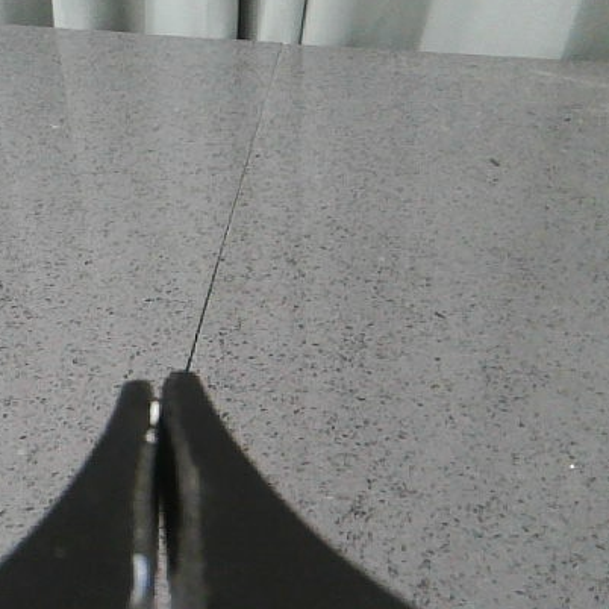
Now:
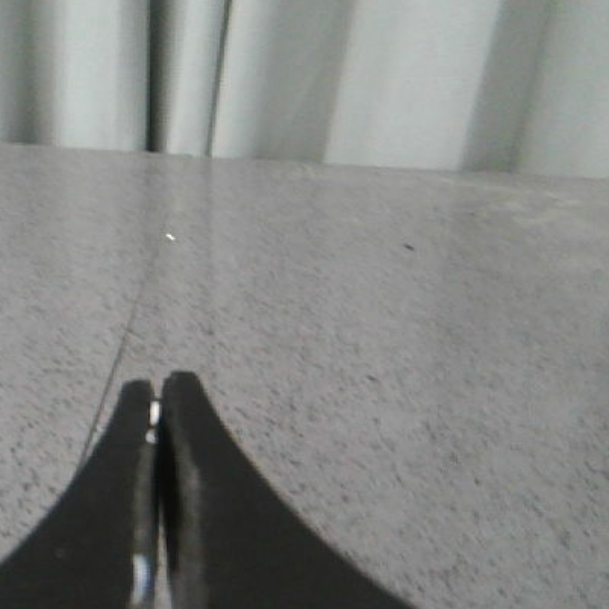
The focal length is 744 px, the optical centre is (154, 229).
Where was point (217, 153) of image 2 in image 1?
[308, 41]
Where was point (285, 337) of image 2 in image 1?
[363, 268]
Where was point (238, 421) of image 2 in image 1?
[314, 356]
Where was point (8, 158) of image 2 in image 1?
[103, 50]
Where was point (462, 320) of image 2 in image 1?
[535, 251]
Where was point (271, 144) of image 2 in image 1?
[366, 30]
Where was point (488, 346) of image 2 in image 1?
[556, 281]
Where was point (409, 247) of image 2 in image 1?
[495, 162]
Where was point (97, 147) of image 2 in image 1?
[189, 34]
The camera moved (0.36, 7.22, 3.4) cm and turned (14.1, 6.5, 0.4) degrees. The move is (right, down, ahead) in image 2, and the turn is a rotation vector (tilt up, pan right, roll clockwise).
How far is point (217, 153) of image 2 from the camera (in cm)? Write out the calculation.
In image 1: (308, 41)
Lens distortion: small
Without the rotation = (308, 41) rotated by (-14.1, -6.5, -0.4) degrees = (217, 229)
Parallax in y = 229 − 153 = 76 px
Pixels from centre = 229 − 229 = 0 px
Depth = (focal length × move down − pixels from centre × move ahead) ÷ parallax = (744 × 7.22 − 0 × 3.4) ÷ 76 = (5371.68 − 0) ÷ 76 = 5371.68 ÷ 76 = 70.7 cm
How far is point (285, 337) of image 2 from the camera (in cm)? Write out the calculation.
In image 1: (363, 268)
Lens distortion: small
Without the rotation = (363, 268) rotated by (-14.1, -6.5, -0.4) degrees = (282, 453)
Parallax in y = 453 − 337 = 116 px
Pixels from centre = 453 − 229 = 224 px
Depth = (focal length × move down − pixels from centre × move ahead) ÷ parallax = (744 × 7.22 − 224 × 3.4) ÷ 116 = (5371.68 − 761.6) ÷ 116 = 4610.08 ÷ 116 = 39.7 cm
